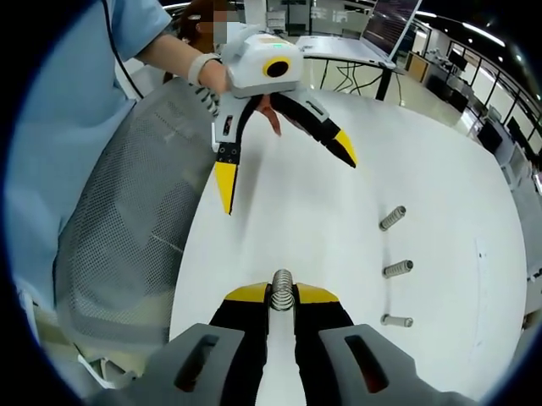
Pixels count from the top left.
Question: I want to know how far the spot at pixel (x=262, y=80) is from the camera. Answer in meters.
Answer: 0.146

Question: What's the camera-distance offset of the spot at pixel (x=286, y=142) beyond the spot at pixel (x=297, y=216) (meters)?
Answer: 0.075

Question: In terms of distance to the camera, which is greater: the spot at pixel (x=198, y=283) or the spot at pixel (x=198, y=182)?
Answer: spot at pixel (x=198, y=182)

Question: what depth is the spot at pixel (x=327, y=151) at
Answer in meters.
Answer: 0.315

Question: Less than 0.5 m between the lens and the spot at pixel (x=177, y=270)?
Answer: yes

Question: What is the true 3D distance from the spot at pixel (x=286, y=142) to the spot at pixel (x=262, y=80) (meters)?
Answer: 0.186

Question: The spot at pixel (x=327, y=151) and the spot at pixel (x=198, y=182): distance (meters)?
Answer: 0.242

